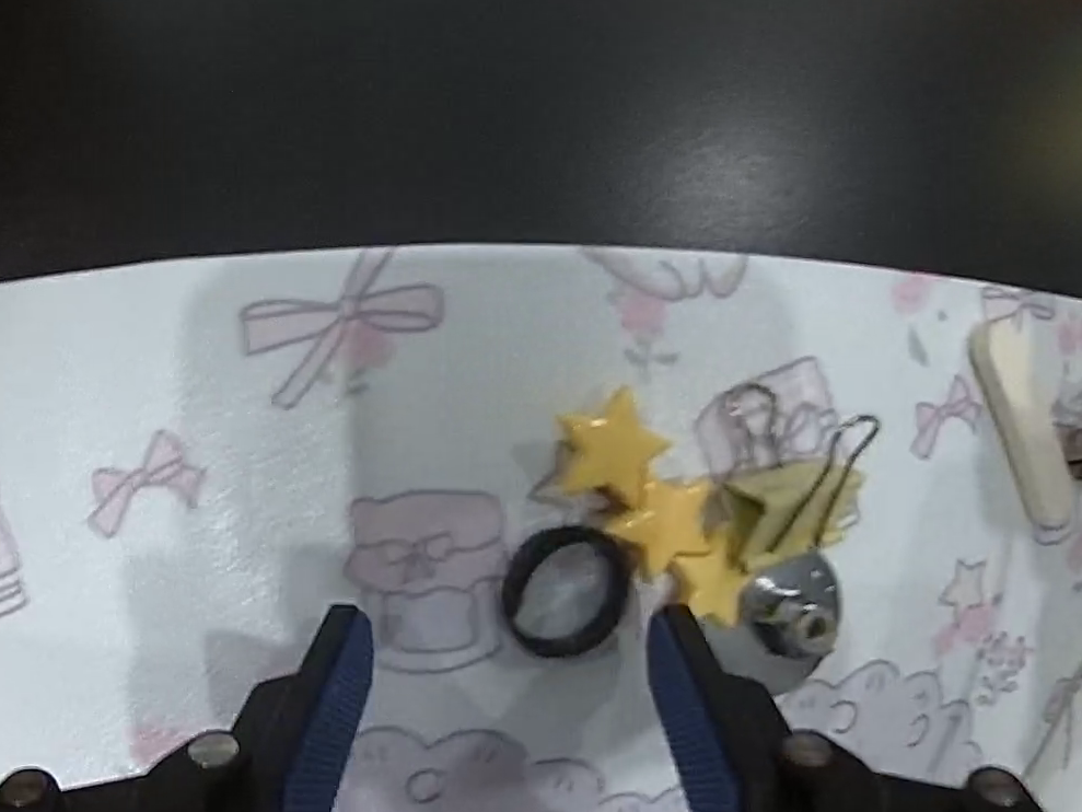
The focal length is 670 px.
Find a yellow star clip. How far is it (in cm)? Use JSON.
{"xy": [614, 450], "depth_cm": 12.5}
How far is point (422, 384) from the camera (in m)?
0.132
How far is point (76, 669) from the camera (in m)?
0.121
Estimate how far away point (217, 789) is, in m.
0.068
